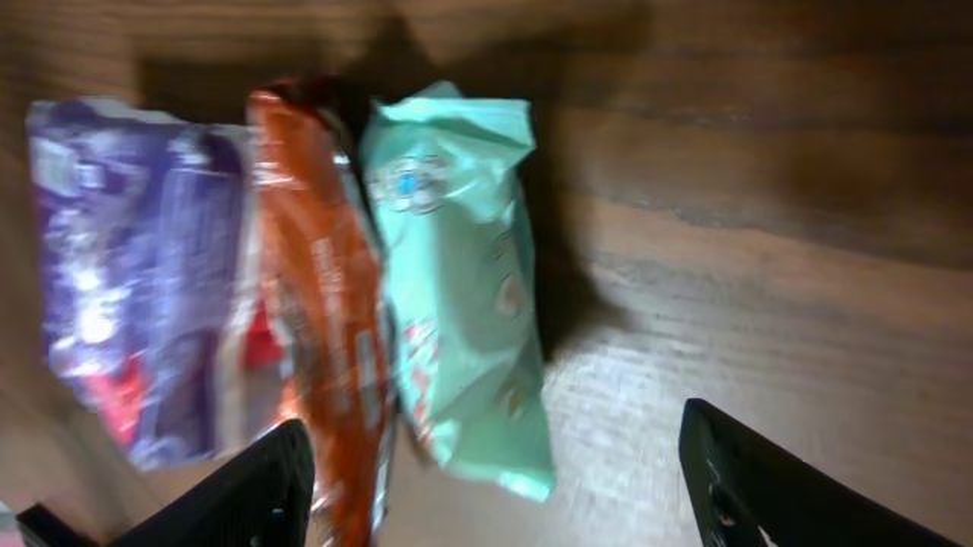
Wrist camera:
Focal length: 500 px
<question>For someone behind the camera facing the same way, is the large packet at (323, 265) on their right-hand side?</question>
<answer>No</answer>
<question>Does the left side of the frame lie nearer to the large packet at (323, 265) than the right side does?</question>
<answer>Yes</answer>
